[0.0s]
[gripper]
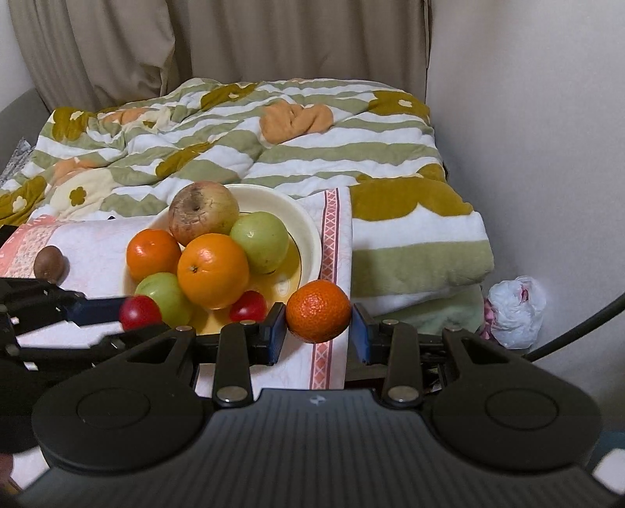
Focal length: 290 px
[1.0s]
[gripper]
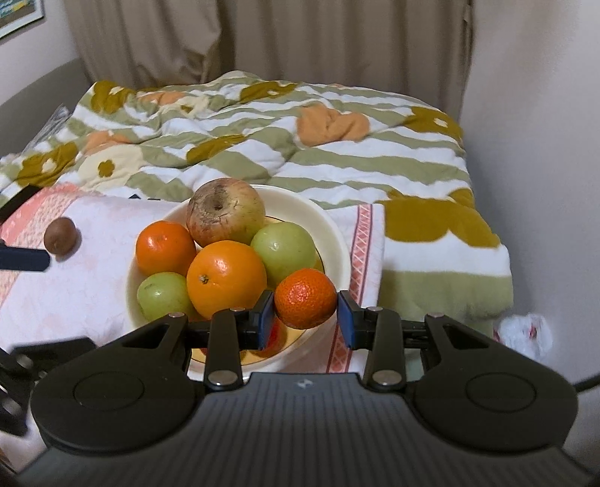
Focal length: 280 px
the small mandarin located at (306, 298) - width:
31 millimetres
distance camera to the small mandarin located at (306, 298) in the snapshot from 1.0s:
127 millimetres
